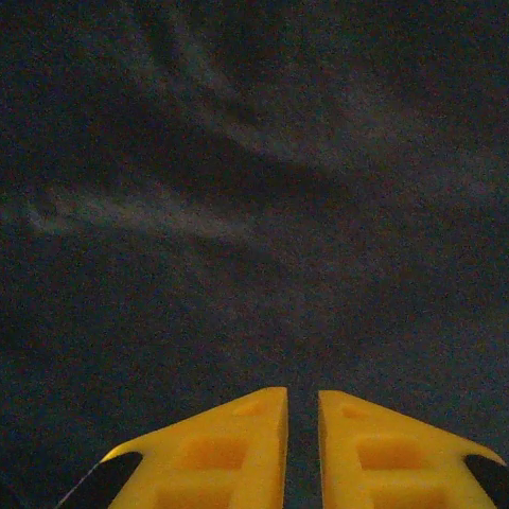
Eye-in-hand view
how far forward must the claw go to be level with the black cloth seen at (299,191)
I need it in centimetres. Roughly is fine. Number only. 8
